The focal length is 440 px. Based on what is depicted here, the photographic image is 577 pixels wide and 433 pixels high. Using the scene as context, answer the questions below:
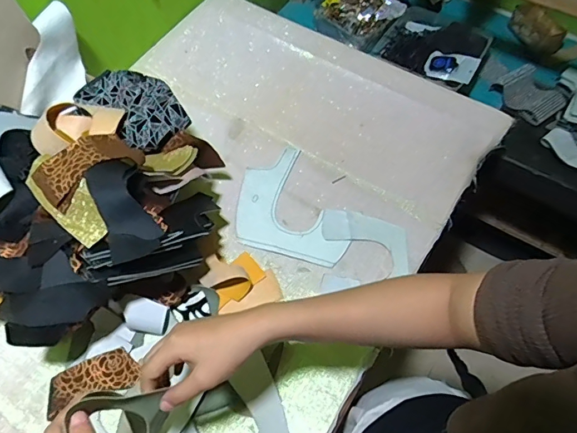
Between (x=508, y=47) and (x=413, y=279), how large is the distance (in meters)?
0.770

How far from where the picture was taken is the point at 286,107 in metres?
0.755

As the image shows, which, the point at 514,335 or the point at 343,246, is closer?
the point at 514,335

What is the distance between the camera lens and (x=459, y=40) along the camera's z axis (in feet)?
3.014

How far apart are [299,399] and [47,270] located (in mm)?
328

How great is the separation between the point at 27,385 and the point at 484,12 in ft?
3.818

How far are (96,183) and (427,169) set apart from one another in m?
0.485

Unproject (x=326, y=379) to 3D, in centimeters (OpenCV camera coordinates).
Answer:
(4.8, 20.5, 55.9)

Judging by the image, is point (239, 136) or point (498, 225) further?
point (498, 225)

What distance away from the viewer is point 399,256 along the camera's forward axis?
2.067 ft

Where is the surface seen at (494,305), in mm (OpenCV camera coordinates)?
(159, 69, 344)

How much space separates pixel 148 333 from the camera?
1.882 ft

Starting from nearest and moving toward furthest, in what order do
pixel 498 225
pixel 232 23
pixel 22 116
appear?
pixel 22 116 → pixel 232 23 → pixel 498 225

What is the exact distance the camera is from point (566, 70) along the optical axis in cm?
90.4

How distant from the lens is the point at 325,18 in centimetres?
95.0

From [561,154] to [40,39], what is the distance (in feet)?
2.899

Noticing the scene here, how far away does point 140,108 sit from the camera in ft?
1.825

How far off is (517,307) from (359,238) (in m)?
0.326

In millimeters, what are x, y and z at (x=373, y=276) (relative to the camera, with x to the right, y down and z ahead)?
(119, 84, 623)

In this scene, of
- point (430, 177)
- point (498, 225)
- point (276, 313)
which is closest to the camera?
point (276, 313)

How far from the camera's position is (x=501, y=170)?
0.850 meters

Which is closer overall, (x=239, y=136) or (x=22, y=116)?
(x=22, y=116)

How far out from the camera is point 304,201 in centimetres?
67.6
